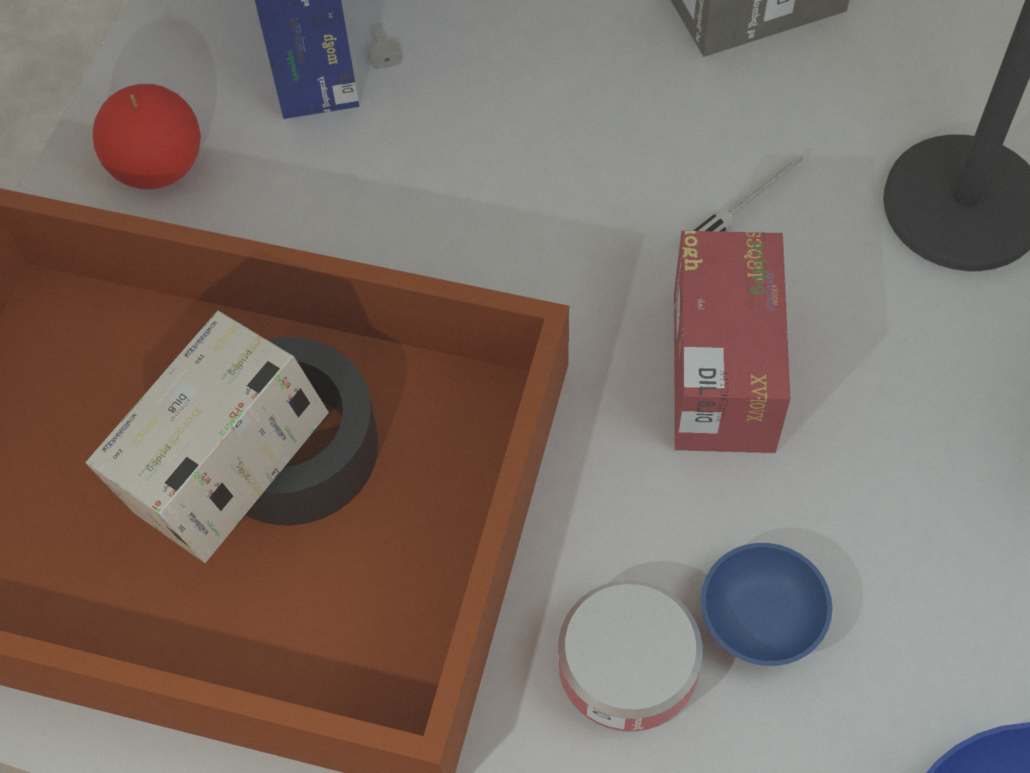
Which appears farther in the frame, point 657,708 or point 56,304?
point 56,304

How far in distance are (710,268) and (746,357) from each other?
0.068 metres

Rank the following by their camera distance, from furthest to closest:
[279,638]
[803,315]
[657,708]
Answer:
[803,315] > [279,638] > [657,708]

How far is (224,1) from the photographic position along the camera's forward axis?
121.7cm

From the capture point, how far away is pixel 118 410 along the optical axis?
1.042 meters

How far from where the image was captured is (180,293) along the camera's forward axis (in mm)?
1079

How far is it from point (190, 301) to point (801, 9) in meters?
0.500

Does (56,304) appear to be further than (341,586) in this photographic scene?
Yes

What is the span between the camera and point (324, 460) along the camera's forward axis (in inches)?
38.04

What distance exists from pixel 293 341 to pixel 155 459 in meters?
0.152

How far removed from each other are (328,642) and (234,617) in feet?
0.201

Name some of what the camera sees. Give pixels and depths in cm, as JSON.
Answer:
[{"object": "can", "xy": [629, 655], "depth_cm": 91.8}, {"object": "bowl", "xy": [766, 604], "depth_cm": 96.4}]

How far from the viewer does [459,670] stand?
87.5 cm

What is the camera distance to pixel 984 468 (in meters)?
1.009

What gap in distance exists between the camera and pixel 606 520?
99.8 centimetres

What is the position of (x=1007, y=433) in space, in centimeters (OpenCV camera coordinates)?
(32.0, 3.0, 102.1)

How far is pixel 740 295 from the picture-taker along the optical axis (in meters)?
0.989

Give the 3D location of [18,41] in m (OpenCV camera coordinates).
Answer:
(-0.665, -0.461, 2.101)
